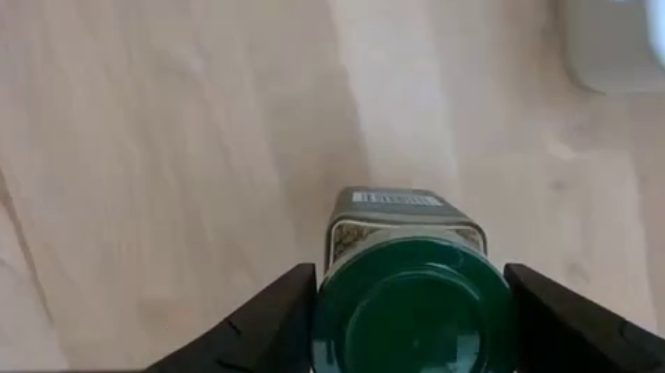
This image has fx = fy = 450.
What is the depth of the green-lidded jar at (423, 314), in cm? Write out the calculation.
Physical size ≈ 4.1 cm
Opposite edges: (315, 309), (515, 319)
Size in the image = √((515 − 315)² + (319 − 309)²) = 200 px
Depth = focal length × physical size / size in the image = 450 × 4.1 / 200 = 9.2 cm
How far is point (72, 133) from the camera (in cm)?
23.2
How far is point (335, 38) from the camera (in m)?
0.23
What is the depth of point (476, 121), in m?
0.24
